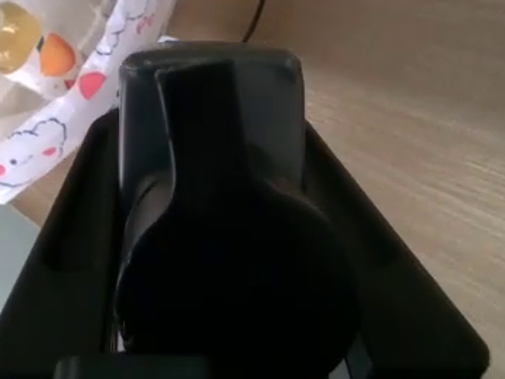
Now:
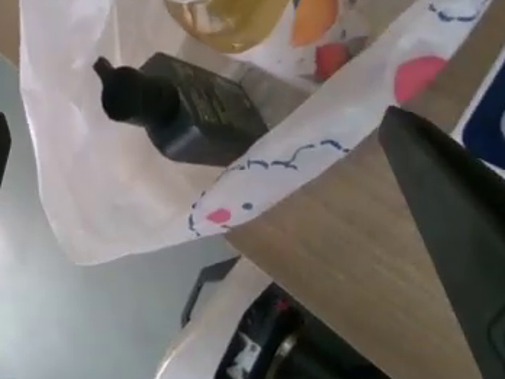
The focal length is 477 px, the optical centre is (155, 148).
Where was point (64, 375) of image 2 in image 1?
out of view
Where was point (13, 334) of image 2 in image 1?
out of view
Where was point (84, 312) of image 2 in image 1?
out of view
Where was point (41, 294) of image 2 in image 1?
out of view
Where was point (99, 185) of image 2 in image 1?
out of view
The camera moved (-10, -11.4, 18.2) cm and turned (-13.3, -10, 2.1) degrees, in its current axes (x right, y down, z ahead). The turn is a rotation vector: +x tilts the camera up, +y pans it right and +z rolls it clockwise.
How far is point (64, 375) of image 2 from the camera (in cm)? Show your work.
In image 1: out of view, so can't triangulate
Estimated depth: about 151.9 cm
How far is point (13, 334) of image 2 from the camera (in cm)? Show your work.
In image 1: out of view, so can't triangulate
Estimated depth: about 170.7 cm
